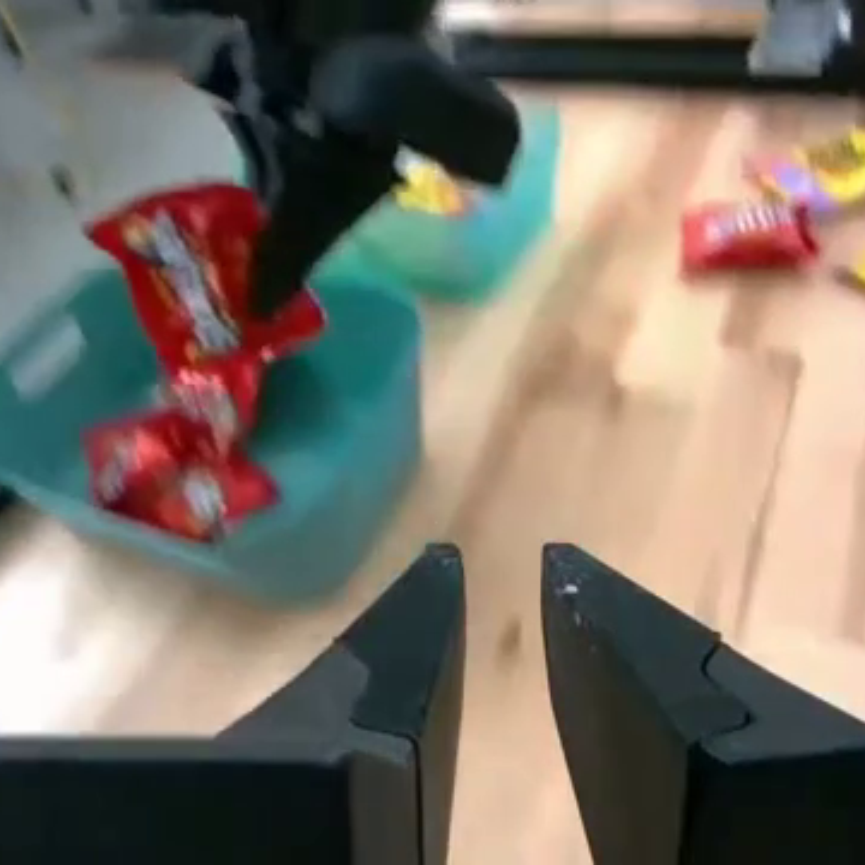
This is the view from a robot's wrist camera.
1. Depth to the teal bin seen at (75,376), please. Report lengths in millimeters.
Around 410 millimeters
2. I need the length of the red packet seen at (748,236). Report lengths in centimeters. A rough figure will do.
Around 7 centimeters
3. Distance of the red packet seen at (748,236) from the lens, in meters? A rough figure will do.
Around 0.44 meters
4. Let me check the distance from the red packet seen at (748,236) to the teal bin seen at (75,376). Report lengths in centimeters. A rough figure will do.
Around 38 centimeters
